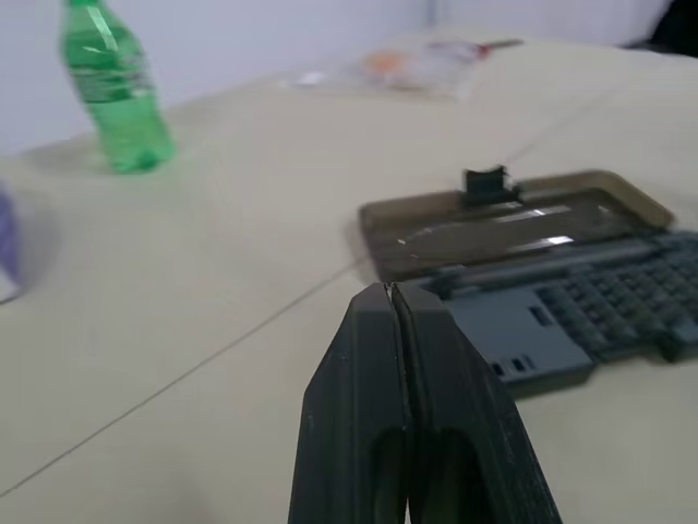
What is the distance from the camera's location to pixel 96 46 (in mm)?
356

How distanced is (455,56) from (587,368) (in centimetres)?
50.1

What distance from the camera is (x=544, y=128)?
438 millimetres

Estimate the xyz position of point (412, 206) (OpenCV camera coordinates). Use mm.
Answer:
(48, -43, 322)

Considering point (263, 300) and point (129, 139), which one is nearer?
point (263, 300)

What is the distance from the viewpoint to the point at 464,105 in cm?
49.6

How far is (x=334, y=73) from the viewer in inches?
22.93

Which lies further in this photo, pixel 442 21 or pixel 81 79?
pixel 442 21

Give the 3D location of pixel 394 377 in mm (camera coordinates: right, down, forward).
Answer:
(7, 17, 64)

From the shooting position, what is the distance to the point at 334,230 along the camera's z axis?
1.047 feet

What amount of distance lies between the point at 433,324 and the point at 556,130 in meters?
0.436

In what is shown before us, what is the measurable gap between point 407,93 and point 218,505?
491mm

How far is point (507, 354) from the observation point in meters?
0.205

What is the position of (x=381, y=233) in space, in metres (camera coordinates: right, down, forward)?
(0.023, -0.022, 0.307)

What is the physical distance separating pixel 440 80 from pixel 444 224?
0.948 feet

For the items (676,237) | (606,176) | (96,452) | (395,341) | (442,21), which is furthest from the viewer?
(442,21)

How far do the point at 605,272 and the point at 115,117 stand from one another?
1.334ft

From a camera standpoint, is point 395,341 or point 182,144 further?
point 182,144

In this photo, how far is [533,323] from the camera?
0.715 feet

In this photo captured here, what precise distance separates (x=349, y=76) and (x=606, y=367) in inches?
19.12

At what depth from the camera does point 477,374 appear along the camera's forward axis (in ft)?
0.215

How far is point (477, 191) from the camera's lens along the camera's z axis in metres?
0.321

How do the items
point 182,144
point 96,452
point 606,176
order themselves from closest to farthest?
point 96,452, point 606,176, point 182,144
